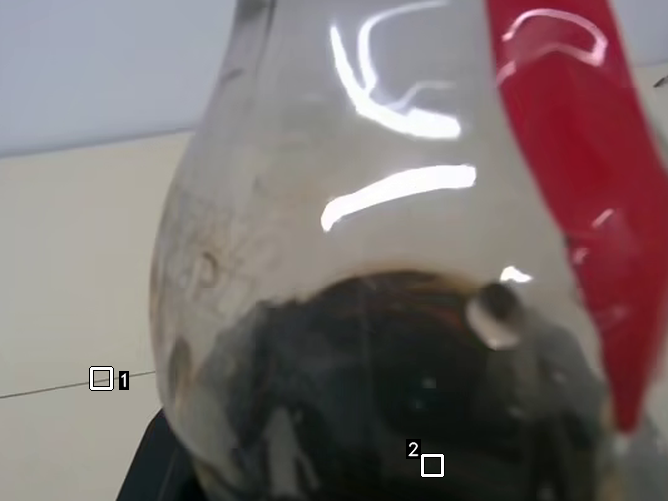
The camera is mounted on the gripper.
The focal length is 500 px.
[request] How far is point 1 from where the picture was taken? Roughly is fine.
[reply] Approximately 20 cm
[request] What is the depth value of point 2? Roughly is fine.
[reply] Approximately 9 cm
